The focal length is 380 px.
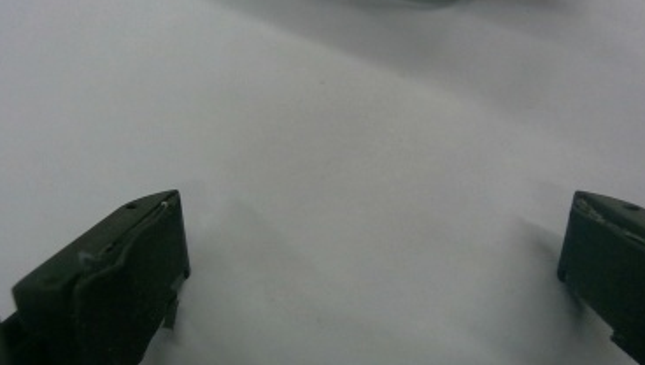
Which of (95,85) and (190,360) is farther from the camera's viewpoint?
(95,85)

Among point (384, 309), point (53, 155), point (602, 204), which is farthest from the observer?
point (53, 155)

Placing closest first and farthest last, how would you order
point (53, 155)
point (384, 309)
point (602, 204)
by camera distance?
point (602, 204) < point (384, 309) < point (53, 155)

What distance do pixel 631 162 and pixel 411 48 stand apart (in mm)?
76

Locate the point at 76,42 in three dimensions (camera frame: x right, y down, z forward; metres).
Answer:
(-0.086, -0.049, 0.137)

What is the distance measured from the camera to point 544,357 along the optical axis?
0.09 m

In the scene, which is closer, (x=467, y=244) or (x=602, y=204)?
(x=602, y=204)

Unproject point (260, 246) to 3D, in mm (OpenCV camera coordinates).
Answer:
(-16, 17, 102)

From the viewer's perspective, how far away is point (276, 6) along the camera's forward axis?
14.3cm

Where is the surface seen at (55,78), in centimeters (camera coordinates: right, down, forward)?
(-8.9, -3.5, 13.0)

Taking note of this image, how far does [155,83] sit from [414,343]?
11.1 cm

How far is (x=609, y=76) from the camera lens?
0.399 ft

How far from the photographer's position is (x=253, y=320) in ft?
0.31

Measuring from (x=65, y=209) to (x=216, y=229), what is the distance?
4.3 centimetres

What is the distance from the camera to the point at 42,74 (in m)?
0.13

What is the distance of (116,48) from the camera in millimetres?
135

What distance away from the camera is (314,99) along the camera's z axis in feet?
0.40

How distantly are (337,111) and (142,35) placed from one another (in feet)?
0.25

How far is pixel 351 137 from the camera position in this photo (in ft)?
0.38

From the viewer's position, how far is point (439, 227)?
0.10 m

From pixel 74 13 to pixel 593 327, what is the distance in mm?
193

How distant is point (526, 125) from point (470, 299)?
5.8 centimetres

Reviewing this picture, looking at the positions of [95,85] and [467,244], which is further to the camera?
[95,85]
